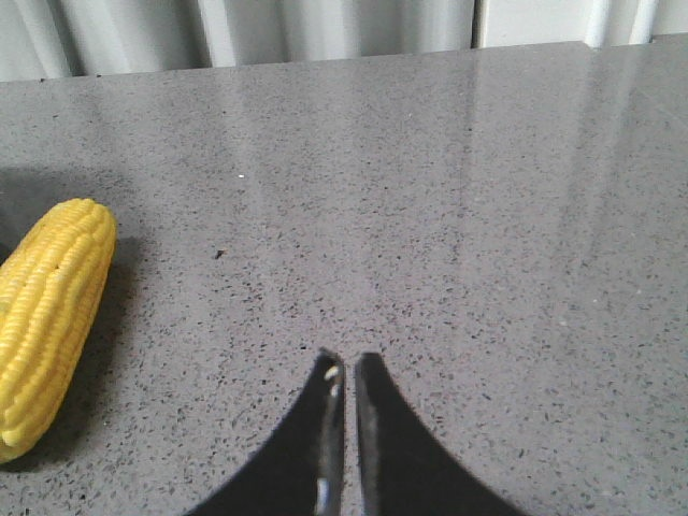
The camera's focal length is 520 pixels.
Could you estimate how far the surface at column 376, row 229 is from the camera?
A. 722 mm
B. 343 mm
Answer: B. 343 mm
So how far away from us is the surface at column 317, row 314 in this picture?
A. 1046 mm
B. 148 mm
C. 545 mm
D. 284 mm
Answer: D. 284 mm
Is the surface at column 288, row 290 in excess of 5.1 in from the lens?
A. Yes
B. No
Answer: A. Yes
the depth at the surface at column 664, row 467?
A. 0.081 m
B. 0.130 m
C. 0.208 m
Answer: C. 0.208 m
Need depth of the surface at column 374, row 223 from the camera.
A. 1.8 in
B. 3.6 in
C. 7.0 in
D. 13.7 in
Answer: D. 13.7 in
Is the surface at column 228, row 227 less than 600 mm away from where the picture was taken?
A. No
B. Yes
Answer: B. Yes
